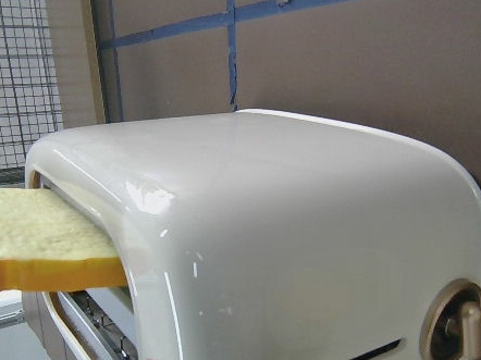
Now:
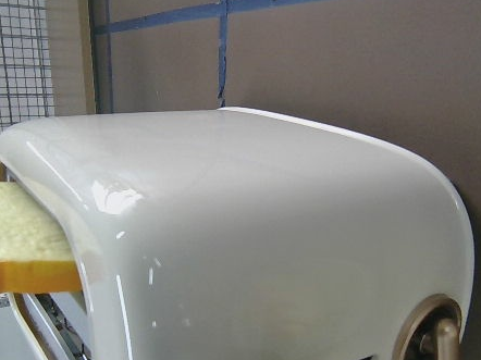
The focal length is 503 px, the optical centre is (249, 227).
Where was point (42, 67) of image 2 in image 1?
[50, 85]
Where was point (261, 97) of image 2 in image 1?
[274, 100]
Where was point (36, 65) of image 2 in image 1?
[43, 83]
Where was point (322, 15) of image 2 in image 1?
[331, 18]
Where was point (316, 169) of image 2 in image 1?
[341, 165]
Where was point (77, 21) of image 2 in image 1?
[83, 38]
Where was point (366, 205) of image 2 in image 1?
[392, 196]
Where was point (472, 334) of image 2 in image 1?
out of view
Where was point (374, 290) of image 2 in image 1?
[405, 277]
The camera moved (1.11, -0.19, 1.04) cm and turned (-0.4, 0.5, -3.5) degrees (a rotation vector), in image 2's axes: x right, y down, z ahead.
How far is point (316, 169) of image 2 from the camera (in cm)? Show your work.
In image 1: (341, 165)
Lens distortion: small
Without the rotation = (341, 165) rotated by (0.4, -0.5, 3.5) degrees = (340, 167)
Disparity in x = 340 − 316 = 24 px
Pixels from centre = 340 − 249 = 91 px
Depth = (focal length × move right − pixels from centre × move ahead) / disparity = (503 × 1.11 − 91 × 1.04) / 24 = (558.33 − 94.64) / 24 = 463.69 / 24 = 19.3 cm
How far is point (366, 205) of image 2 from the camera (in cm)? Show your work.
In image 1: (392, 196)
Lens distortion: small
Without the rotation = (392, 196) rotated by (0.4, -0.5, 3.5) degrees = (389, 201)
Disparity in x = 389 − 366 = 23 px
Pixels from centre = 389 − 249 = 140 px
Depth = (focal length × move right − pixels from centre × move ahead) / disparity = (503 × 1.11 − 140 × 1.04) / 23 = (558.33 − 145.6) / 23 = 412.73 / 23 = 17.9 cm
